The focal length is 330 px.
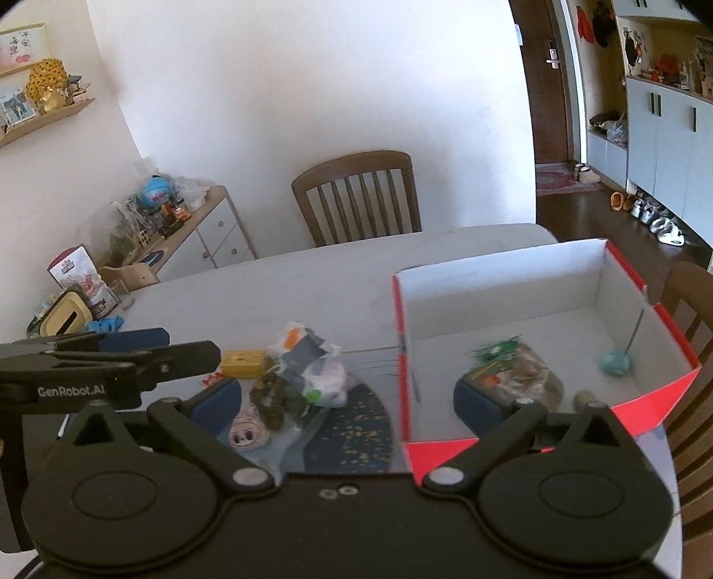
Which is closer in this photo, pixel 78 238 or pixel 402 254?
pixel 402 254

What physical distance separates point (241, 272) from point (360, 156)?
2.228 ft

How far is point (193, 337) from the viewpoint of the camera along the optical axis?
58.8 cm

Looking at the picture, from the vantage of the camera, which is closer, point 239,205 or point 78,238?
point 78,238

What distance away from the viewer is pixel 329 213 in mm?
1273

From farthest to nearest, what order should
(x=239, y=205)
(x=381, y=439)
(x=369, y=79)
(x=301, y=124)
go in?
(x=239, y=205) → (x=301, y=124) → (x=369, y=79) → (x=381, y=439)

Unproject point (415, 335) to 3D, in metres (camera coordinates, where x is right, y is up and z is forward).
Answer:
(0.086, -0.041, 0.429)

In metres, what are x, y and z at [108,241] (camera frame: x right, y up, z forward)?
(-0.857, 0.224, 0.936)

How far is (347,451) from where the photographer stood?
340 mm

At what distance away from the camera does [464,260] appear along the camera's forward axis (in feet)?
1.18

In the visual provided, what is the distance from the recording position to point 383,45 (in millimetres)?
903

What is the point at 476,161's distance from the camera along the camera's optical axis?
1.16 metres

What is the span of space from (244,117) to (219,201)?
363 mm

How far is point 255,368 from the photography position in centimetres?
44.6

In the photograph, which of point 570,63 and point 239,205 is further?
point 570,63

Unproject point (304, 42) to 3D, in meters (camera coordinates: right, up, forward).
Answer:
(-0.164, 0.936, 0.907)

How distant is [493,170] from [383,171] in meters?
0.46

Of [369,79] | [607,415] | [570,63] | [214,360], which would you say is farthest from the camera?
[570,63]

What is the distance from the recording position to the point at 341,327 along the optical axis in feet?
1.64

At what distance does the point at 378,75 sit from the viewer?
983 millimetres

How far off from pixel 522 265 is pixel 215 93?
1268mm

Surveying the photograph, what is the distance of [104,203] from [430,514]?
1.42m

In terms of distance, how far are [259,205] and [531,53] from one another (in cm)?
259.9
